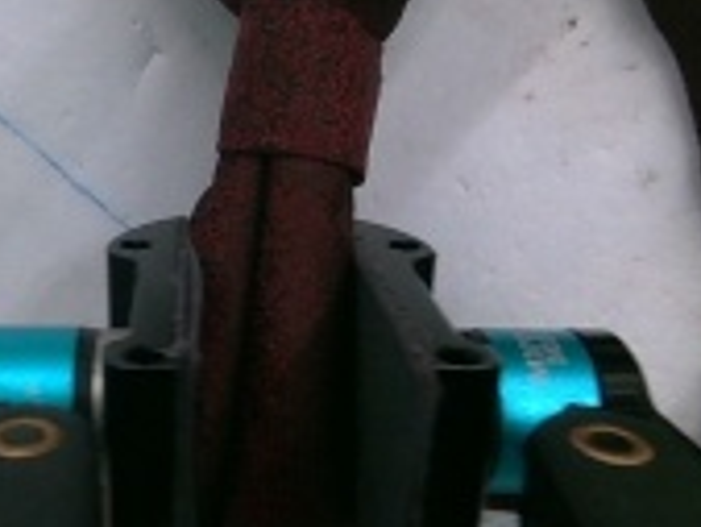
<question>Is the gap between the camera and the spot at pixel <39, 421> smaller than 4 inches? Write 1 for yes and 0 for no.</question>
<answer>1</answer>
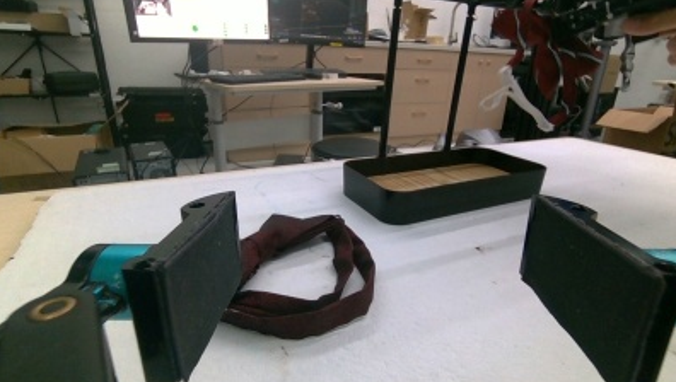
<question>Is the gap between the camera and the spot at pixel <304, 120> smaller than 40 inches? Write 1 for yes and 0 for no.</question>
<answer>0</answer>
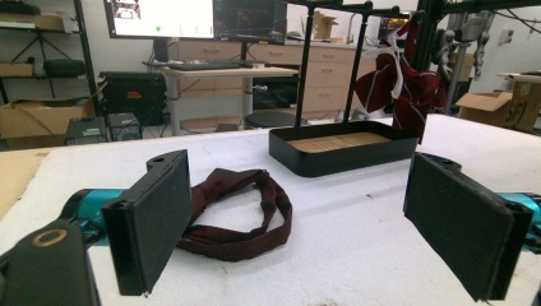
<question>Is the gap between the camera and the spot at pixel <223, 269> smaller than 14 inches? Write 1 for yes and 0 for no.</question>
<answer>1</answer>
